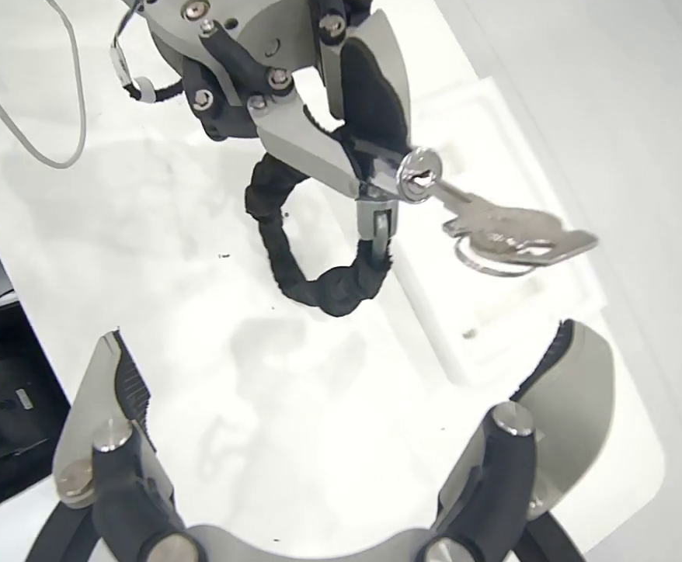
Please verify whether the lens is less than 0.2 metres from the spot at (69, 202). Answer yes or no.

No.

What's the distance from my viewpoint to the spot at (541, 324), in meters? A rough figure will do.

About 0.44 metres.

What depth would a depth sensor at the camera report for the spot at (168, 125), in meters? A rough figure will do.

About 0.42 metres.

What's the distance to the spot at (478, 73) from the camera position, in meters? A rough figure will do.

About 1.23 metres.

